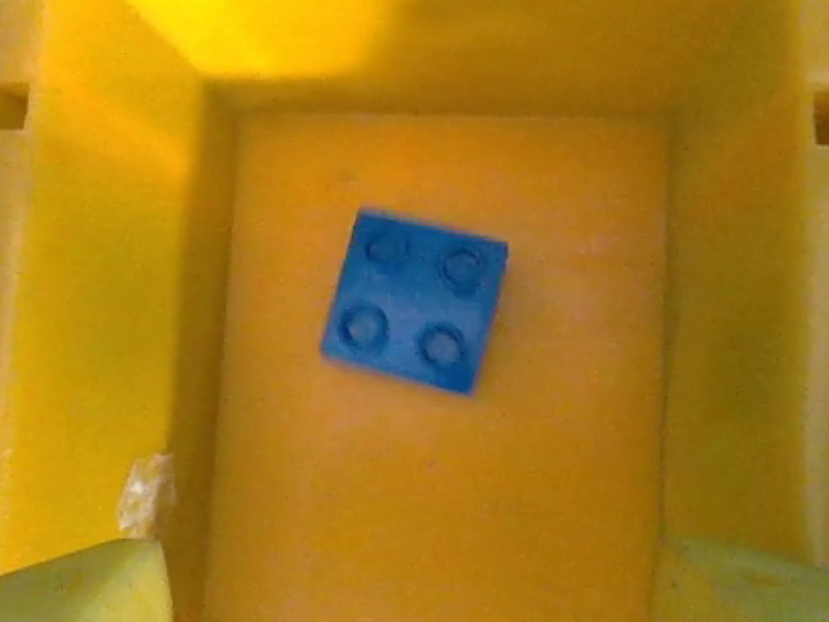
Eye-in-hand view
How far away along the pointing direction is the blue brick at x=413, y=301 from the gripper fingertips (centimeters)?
Around 7.1 centimeters forward.

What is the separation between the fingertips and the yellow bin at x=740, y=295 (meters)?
The gap is 0.068 meters.

